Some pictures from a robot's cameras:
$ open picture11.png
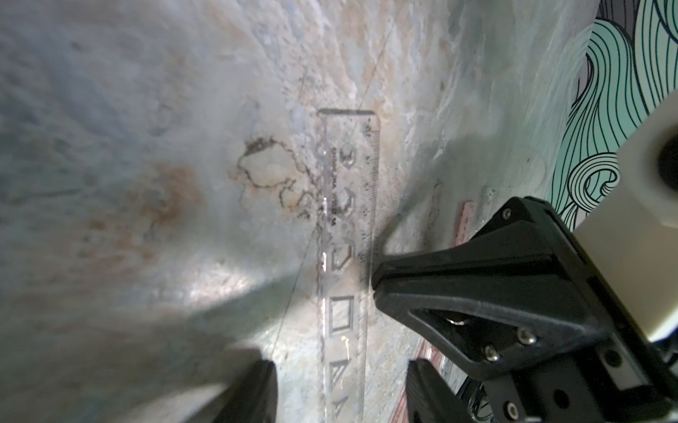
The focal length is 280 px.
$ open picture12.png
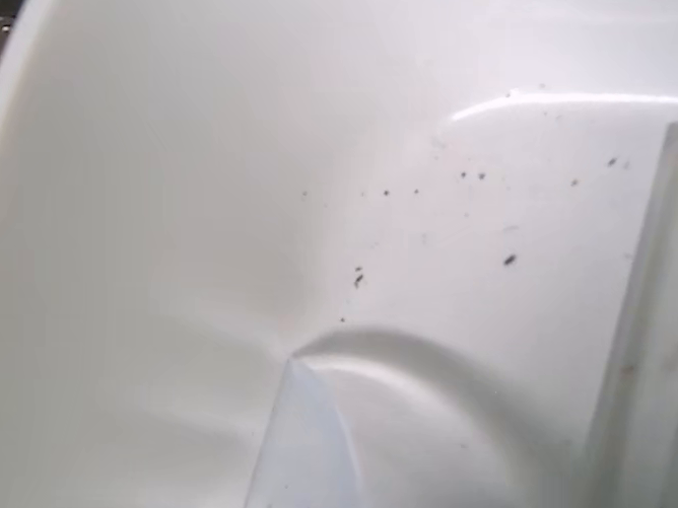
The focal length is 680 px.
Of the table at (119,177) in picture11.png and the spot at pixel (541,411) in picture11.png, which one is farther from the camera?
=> the spot at pixel (541,411) in picture11.png
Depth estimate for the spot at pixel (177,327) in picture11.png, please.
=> 2.9 inches
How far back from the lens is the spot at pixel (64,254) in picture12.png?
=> 3.4 inches
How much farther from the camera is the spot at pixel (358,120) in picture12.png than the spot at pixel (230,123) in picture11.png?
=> 1.7 inches
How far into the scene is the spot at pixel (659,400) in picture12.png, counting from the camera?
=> 3.8 inches
